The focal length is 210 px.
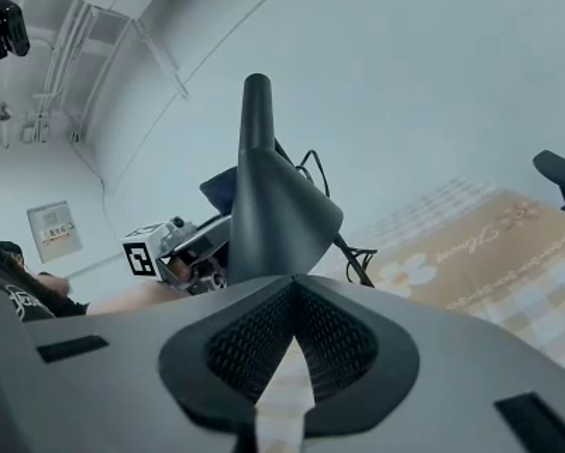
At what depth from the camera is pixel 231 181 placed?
254 mm

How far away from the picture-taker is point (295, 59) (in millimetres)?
877

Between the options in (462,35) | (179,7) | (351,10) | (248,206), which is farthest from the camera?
(179,7)

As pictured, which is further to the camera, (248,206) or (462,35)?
(462,35)

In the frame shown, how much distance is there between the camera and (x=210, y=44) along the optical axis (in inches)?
40.51

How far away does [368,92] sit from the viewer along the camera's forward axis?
808 millimetres

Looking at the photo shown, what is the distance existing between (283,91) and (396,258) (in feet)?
3.13

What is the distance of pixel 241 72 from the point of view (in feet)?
3.34

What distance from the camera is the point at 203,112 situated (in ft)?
3.99

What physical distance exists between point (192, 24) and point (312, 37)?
3.227 feet

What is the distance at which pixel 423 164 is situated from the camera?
82.8 centimetres

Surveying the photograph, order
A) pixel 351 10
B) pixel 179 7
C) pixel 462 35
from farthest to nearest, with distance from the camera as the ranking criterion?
pixel 179 7 > pixel 351 10 > pixel 462 35

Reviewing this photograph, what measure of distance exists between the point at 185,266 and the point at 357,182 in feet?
2.93

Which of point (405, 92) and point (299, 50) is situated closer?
point (405, 92)

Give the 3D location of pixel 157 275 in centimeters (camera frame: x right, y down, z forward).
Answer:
(-17.3, 7.5, 28.3)

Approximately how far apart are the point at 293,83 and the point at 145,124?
1.35 metres

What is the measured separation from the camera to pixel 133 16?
0.91 meters

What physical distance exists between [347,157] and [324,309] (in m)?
0.99

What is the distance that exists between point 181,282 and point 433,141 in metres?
1.05

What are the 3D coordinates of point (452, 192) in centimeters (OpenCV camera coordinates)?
(65.6, -9.6, 67.5)

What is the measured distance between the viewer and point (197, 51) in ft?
3.55

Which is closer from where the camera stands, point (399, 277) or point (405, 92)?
point (399, 277)

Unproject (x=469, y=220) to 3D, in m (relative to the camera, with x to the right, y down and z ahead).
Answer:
(0.517, 0.014, 0.477)
